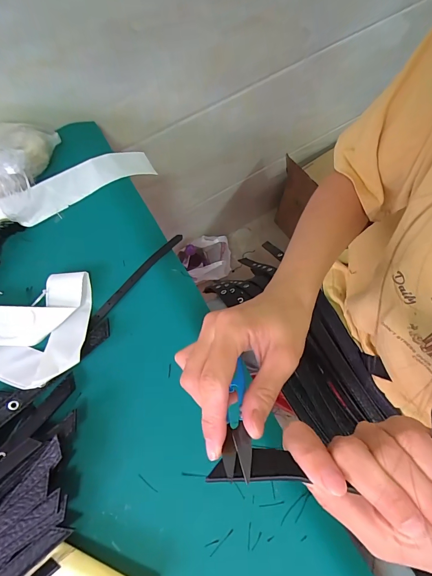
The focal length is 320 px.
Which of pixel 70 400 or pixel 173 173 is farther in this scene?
pixel 173 173

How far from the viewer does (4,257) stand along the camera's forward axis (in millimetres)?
417

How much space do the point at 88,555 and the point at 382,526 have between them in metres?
0.28

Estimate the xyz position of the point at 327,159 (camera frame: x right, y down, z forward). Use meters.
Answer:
(0.359, -0.412, 1.012)

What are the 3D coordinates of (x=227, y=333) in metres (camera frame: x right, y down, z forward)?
(0.007, 0.030, 0.206)

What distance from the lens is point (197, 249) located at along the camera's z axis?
1.03m

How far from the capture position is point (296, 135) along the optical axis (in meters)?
0.91

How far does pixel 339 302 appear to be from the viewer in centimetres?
48.1

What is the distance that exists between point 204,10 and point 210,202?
0.49m

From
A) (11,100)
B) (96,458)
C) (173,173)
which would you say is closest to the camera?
(96,458)

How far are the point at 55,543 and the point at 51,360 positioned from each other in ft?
0.56

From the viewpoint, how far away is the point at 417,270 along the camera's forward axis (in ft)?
0.84

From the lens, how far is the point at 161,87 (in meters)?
0.53

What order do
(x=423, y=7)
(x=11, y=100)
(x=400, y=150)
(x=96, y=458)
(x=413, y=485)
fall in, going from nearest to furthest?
(x=413, y=485) < (x=400, y=150) < (x=96, y=458) < (x=11, y=100) < (x=423, y=7)

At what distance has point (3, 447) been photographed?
0.33 metres

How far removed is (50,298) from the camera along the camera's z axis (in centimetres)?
38.4

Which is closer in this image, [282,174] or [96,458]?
[96,458]

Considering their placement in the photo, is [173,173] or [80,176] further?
[173,173]

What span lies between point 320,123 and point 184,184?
0.47 meters

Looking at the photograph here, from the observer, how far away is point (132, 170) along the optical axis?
48.1 centimetres

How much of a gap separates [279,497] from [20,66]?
614mm

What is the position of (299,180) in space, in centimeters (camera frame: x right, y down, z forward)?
(24.2, -31.3, 91.6)

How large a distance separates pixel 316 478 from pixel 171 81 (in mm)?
592
